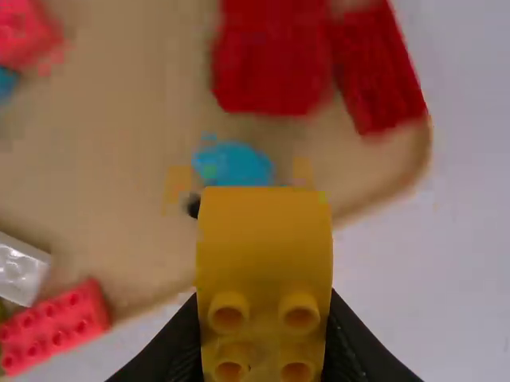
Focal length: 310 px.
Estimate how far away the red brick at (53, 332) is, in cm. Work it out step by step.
True size ~ 3.2 cm
Edges: (39, 302), (63, 351)
Size in pixels = sqrt((63 - 39)**2 + (351 - 302)**2) = 55 px
Distance from the camera = focal length * true size / size in pixels = 310 * 3.2 / 55 = 18.0 cm
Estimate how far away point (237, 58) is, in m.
0.15
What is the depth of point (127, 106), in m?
0.18
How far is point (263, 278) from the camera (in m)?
0.07
